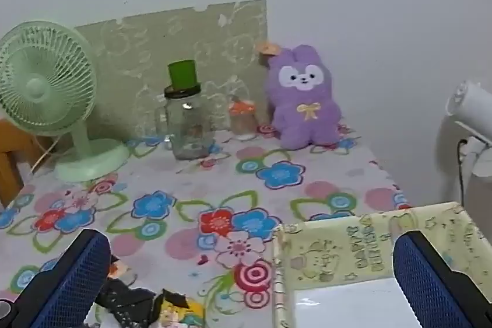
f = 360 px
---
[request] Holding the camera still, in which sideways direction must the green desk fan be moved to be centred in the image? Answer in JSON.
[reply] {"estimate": "right"}
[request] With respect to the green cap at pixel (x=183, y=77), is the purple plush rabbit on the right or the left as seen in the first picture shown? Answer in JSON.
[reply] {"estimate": "right"}
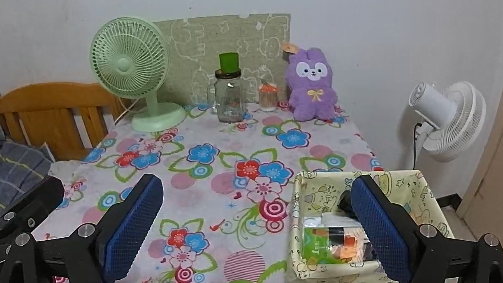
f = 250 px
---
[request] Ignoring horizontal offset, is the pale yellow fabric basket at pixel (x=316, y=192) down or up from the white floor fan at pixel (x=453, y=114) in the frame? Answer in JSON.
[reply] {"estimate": "down"}
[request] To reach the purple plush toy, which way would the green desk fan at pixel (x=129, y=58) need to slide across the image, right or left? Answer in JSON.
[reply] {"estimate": "right"}
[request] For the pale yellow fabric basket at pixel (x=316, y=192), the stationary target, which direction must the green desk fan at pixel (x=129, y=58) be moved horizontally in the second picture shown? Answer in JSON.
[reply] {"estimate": "right"}
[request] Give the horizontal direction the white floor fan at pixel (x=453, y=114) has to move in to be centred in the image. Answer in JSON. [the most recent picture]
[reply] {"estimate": "left"}
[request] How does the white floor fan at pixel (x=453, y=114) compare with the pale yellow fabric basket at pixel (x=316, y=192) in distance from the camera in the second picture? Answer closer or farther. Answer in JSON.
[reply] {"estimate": "farther"}
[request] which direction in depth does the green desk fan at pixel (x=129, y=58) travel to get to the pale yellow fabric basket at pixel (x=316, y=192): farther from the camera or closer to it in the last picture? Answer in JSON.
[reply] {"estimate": "closer"}
